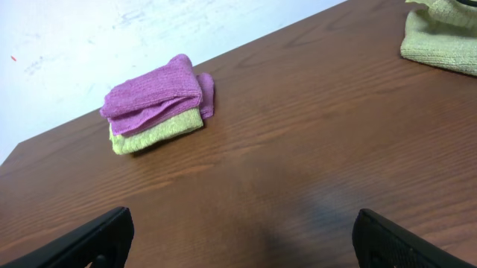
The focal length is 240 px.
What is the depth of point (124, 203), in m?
0.336
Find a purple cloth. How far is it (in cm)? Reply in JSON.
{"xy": [158, 95], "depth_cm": 35.5}
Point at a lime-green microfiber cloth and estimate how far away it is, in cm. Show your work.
Location: (186, 122)
Edge pixels: (111, 141), (202, 121)
Span in the image = √((202 - 111)² + (141 - 121)²) = 93 px
Real span ≈ 14.1 cm
Distance = focal length · real span / span in the image = 240 · 14.1 / 93 = 36.4 cm
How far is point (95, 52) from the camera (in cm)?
54.6
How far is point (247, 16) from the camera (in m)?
0.570
